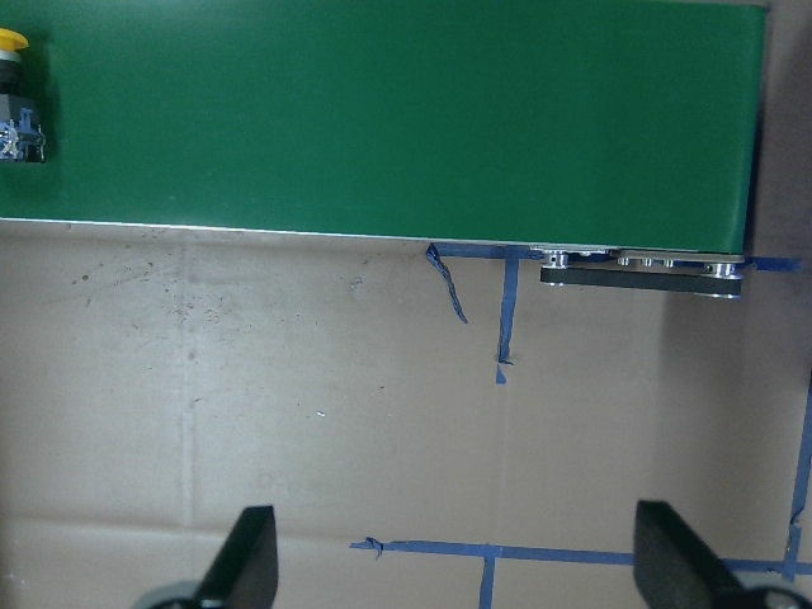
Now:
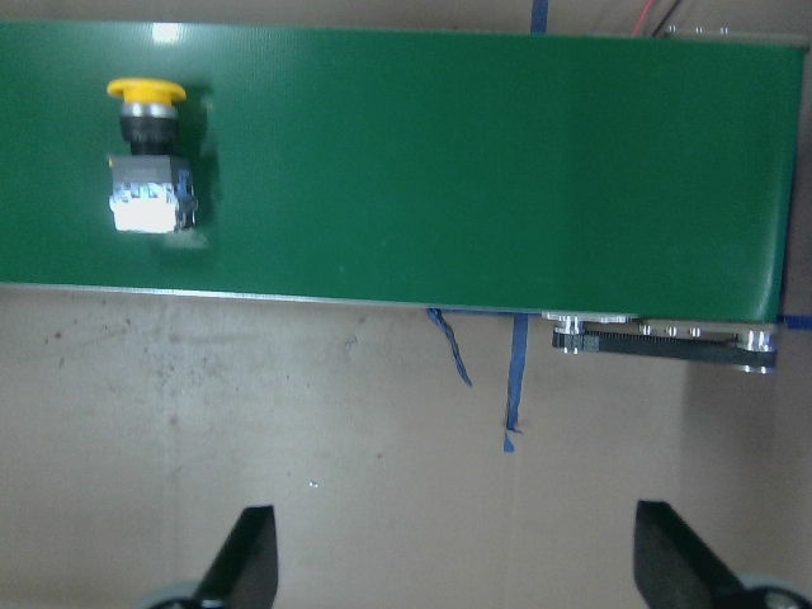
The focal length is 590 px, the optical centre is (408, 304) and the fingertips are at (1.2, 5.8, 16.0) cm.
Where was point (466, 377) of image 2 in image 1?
[461, 314]
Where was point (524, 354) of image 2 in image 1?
[515, 293]
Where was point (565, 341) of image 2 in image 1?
[551, 276]
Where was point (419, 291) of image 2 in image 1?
[419, 225]
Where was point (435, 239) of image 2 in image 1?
[436, 177]
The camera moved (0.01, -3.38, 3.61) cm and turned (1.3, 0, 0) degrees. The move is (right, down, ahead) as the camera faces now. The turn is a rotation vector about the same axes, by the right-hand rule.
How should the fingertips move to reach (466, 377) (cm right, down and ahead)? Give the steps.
Match in image 1: (461, 314)
Lens distortion: small
With the camera's turn undone = (461, 314) rotated by (-1.3, 0, 0) degrees = (461, 327)
Disparity in y = 327 − 377 = -50 px
Pixels from centre = 327 − 304 = 23 px
Depth = (focal length × move down − pixels from centre × move ahead) / disparity = (590 × (-3.38) − 23 × 3.61) / (-50) = (-1994.2 − 83.03) / (-50) = -2077.23 / (-50) = 41.5 cm
Right of the camera = (x − centre x) × depth / focal length = (466 − 408) × 41.5 / 590 = 4.1 cm
Down from the camera = (y − centre y) × depth / focal length = (377 − 304) × 41.5 / 590 = 5.1 cm
Offset = (right, down, depth) − fingertips = (4.1, 5.1, 41.5) − (1.2, 5.8, 16.0) = (2.9, -0.7, 25.5) cm
Between the fingers? no
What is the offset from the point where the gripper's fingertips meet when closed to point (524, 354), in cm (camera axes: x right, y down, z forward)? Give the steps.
Match in image 1: (515, 293)
Lens distortion: small
With the camera's turn undone = (515, 293) rotated by (-1.3, 0, 0) degrees = (515, 306)
Disparity in y = 306 − 354 = -48 px
Pixels from centre = 306 − 304 = 2 px
Depth = (focal length × move down − pixels from centre × move ahead) / disparity = (590 × (-3.38) − 2 × 3.61) / (-48) = (-1994.2 − 7.22) / (-48) = -2001.42 / (-48) = 41.7 cm
Right of the camera = (x − centre x) × depth / focal length = (524 − 408) × 41.7 / 590 = 8.2 cm
Down from the camera = (y − centre y) × depth / focal length = (354 − 304) × 41.7 / 590 = 3.5 cm
Offset = (right, down, depth) − fingertips = (8.2, 3.5, 41.7) − (1.2, 5.8, 16.0) = (7.0, -2.3, 25.7) cm
Between the fingers? no
